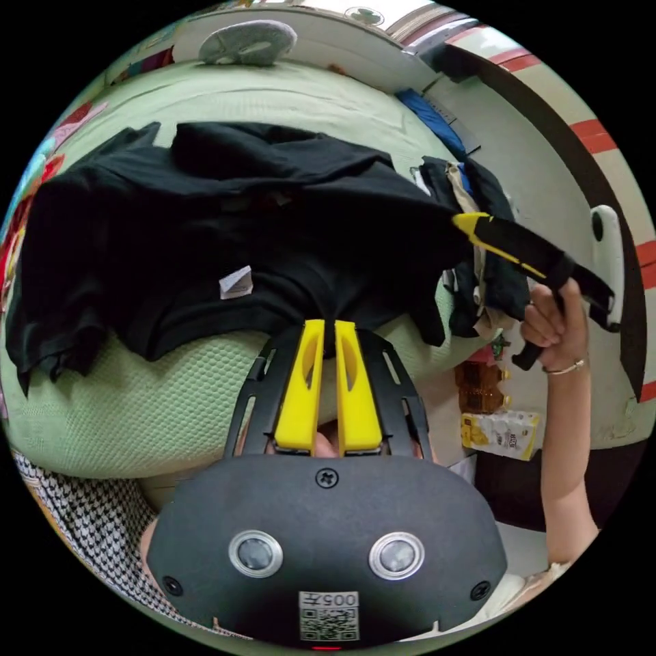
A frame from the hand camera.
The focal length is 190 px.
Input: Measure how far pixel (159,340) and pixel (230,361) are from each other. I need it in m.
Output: 0.076
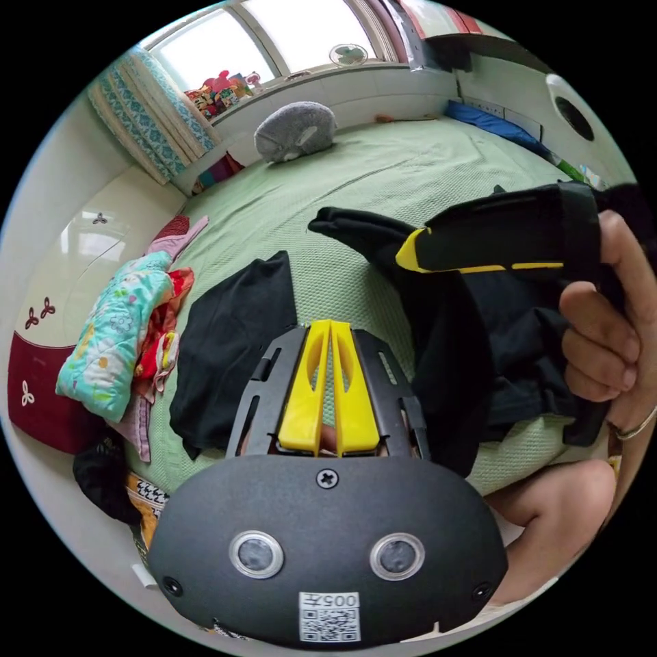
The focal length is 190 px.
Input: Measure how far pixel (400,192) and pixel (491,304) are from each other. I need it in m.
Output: 0.339
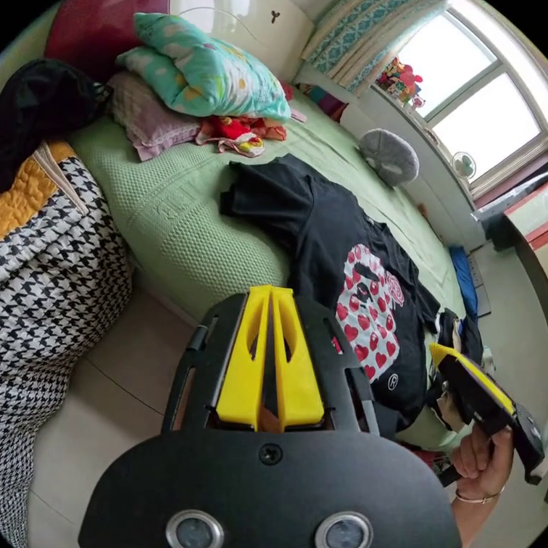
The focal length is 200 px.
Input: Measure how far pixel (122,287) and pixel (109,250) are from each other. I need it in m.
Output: 0.180
